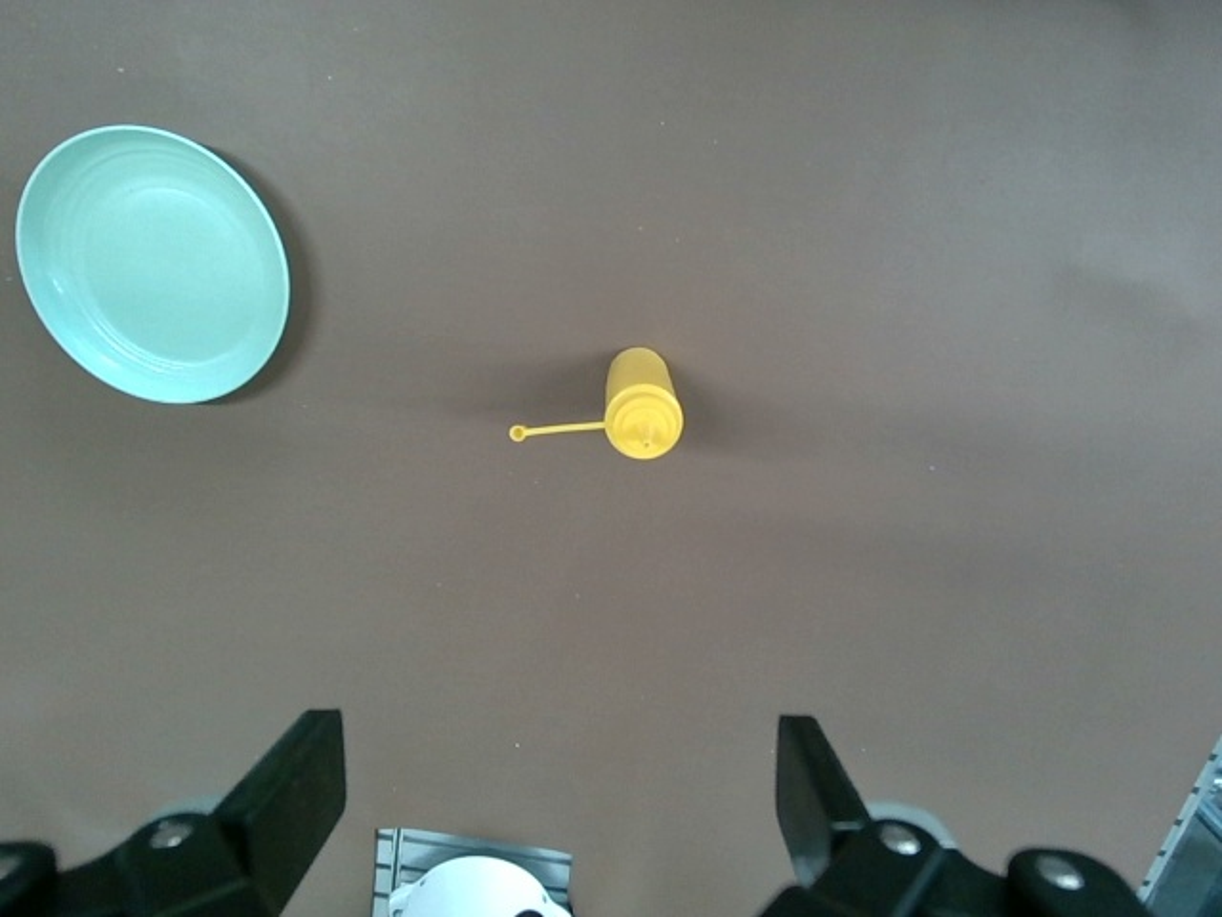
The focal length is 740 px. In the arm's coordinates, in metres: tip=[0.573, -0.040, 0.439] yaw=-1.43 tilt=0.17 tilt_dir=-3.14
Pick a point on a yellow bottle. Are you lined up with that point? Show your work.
Yellow bottle: pixel (642, 421)
Going straight down, the gripper lands at: (605, 419)
Gap right in the picture ≈ 0.022 m
Gap up in the picture ≈ 0.002 m
Picture right, in the arm's axes = (cos(yaw), sin(yaw)) = (cos(-1.43), sin(-1.43)) = (0.140, -0.990)
Picture up, in the arm's axes = (-sin(yaw), cos(yaw)) = (0.990, 0.140)
Move = gap right × picture right + gap up × picture up = 0.022 × (0.140, -0.990) + 0.002 × (0.990, 0.140) = (0.005, -0.021) m
Target = tip + move = (0.573, -0.040) + (0.005, -0.021) = (0.578, -0.061) m
Distance to move = √(0.005² + (-0.021)²) = 0.022 m
Lined up (within 0.02 m)? 0.022 ≥ 0.02, so no
